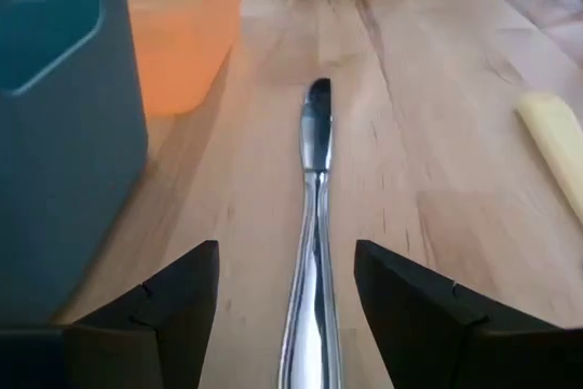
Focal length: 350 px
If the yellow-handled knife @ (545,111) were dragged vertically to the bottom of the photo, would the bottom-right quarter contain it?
yes
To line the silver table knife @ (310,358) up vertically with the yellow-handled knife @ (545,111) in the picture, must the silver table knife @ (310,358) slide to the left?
no
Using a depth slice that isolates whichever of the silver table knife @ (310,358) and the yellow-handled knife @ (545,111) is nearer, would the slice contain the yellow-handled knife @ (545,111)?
no
